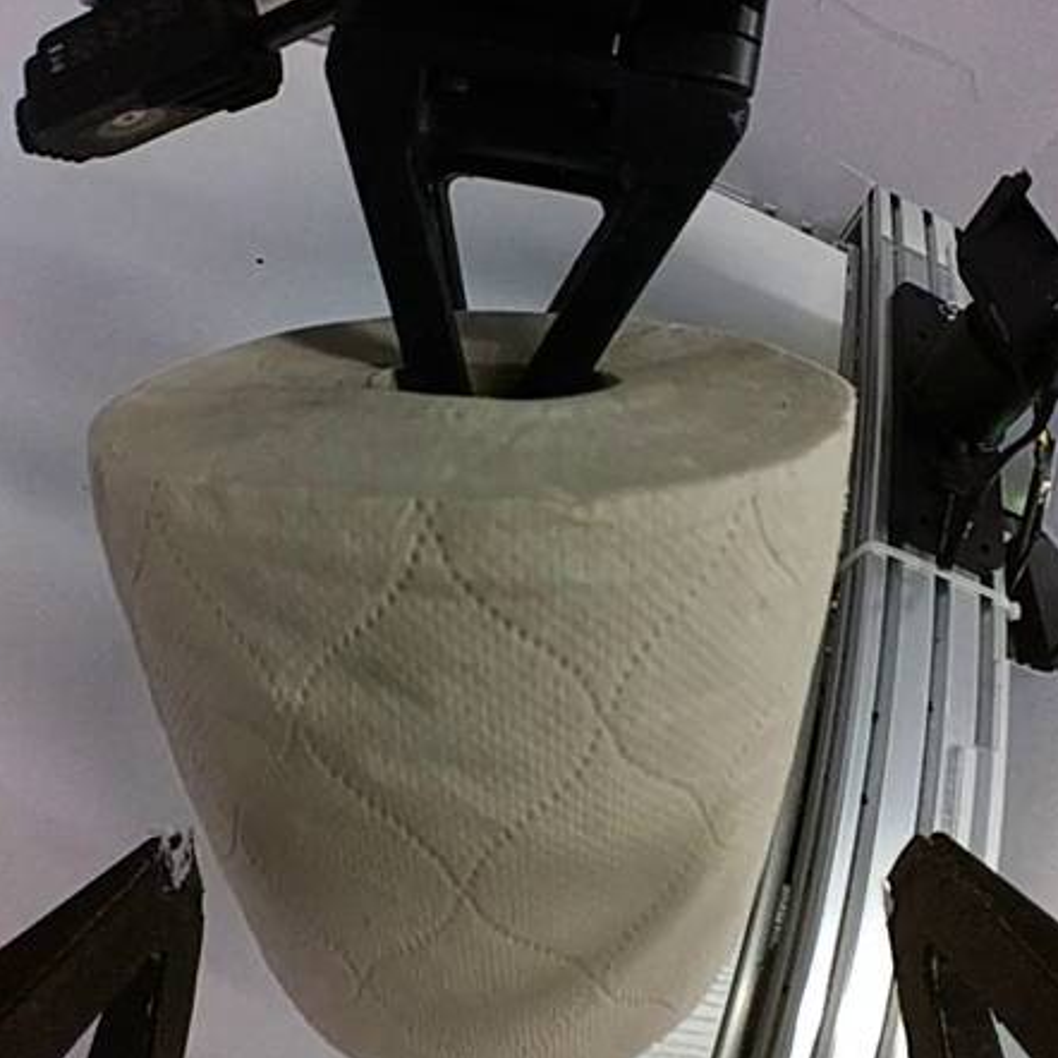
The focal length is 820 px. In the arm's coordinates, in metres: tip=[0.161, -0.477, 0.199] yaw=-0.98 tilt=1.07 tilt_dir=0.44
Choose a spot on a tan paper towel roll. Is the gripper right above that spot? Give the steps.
Tan paper towel roll: at (479, 652)
Spot straight below the gripper: (531, 903)
Gap right in the picture ≈ -0.013 m
Gap up in the picture ≈ 0.024 m
Picture right, in the arm's axes = (cos(yaw), sin(yaw)) = (cos(-0.98), sin(-0.98)) = (0.557, -0.830)
Picture up, in the arm's axes = (-sin(yaw), cos(yaw)) = (0.830, 0.557)
Move = gap right · picture right + gap up · picture up = -0.013 · (0.557, -0.830) + 0.024 · (0.830, 0.557) = (0.013, 0.024) m
Target = tip + move = (0.161, -0.477) + (0.013, 0.024) = (0.174, -0.453) m
Distance to move = √(0.013² + 0.024²) = 0.027 m
Lined up (within 0.02 m)? 0.027 ≥ 0.02, so no
